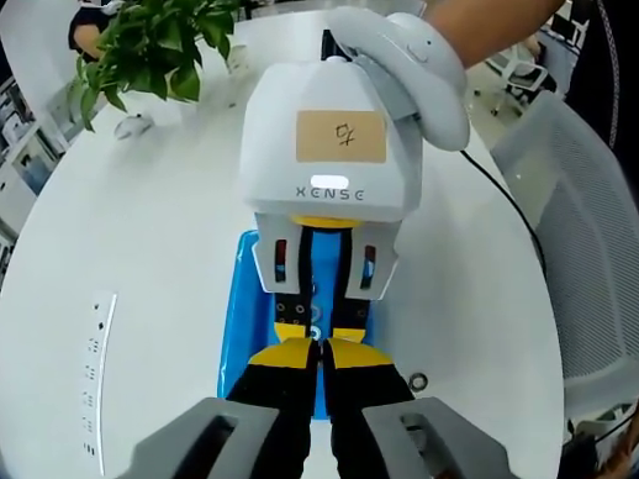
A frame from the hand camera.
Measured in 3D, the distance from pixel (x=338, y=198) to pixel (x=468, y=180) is 34.4 cm.
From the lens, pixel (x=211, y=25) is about 31.4 cm away.
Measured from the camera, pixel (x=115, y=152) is 46.1 cm away.
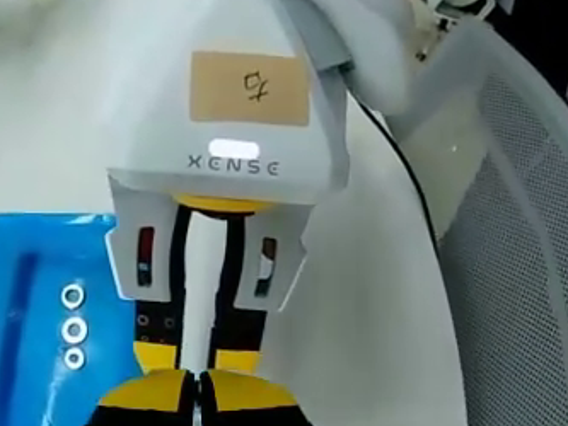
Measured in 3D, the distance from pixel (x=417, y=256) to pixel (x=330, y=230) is 8.5 cm.
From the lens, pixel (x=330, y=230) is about 30.5 cm away.
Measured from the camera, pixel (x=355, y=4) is 7.4 cm away.
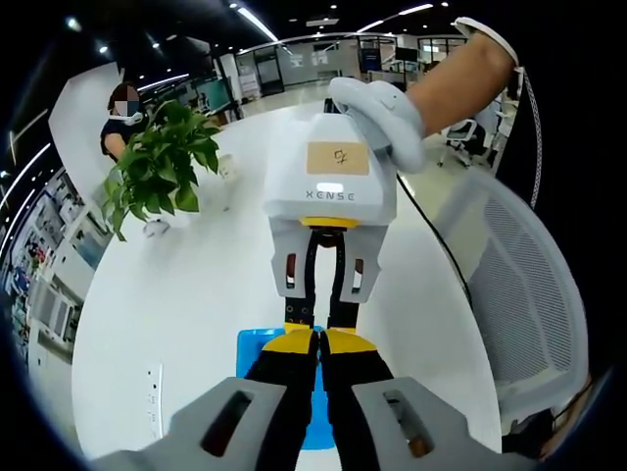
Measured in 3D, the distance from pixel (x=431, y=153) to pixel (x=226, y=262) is 240.7 cm.
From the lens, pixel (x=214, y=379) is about 24.6 cm away.
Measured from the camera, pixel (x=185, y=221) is 52.2 cm away.
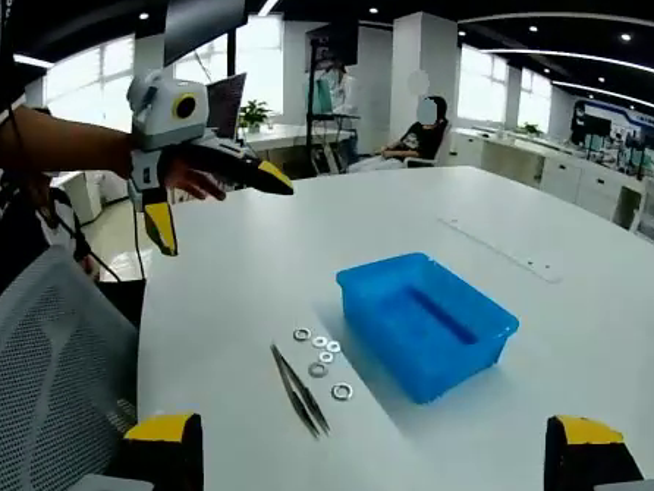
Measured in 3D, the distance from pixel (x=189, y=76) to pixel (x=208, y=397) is 450.5 cm.
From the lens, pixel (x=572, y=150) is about 322.0 cm away.
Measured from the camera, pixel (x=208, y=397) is 25.3 cm away.
